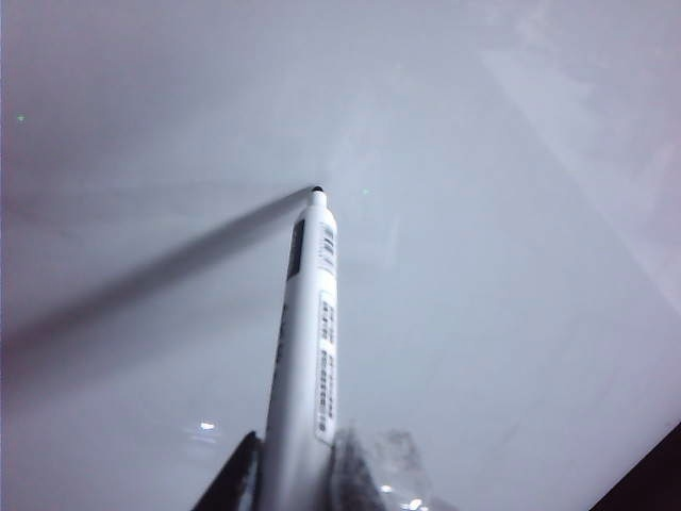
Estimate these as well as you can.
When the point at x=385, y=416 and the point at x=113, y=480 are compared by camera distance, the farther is the point at x=113, y=480.
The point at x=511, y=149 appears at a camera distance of 0.177 metres.
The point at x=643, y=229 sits 0.192 metres from the camera.
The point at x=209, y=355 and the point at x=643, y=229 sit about 0.208 metres from each other.
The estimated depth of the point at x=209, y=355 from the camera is 0.253 metres.
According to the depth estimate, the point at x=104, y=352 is 0.260 metres from the camera.
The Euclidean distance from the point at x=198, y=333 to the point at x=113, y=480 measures 0.176 metres.
